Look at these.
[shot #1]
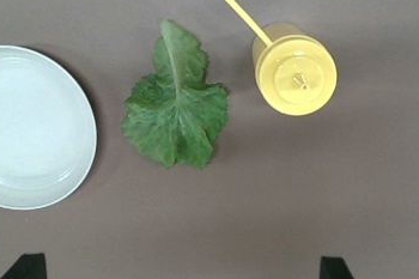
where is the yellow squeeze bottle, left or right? right
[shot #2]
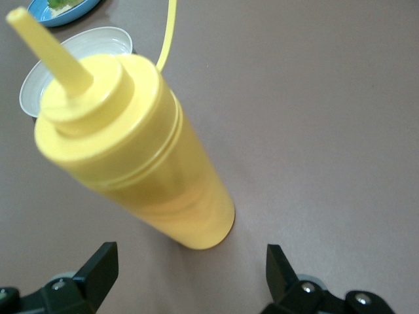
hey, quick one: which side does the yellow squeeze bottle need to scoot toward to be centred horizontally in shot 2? right
